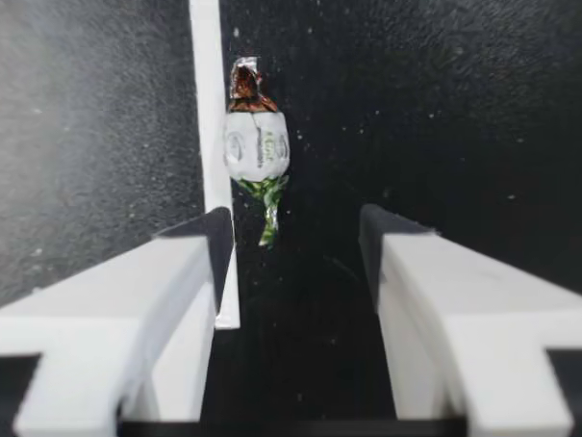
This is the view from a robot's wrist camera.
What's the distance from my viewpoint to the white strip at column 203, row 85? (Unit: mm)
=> 194mm.
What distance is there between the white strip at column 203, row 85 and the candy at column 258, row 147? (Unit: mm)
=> 34mm.
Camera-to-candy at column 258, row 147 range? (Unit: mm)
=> 176mm.
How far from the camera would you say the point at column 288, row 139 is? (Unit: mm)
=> 195mm.
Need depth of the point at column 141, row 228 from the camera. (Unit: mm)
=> 196mm.
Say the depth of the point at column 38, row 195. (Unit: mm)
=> 195mm.
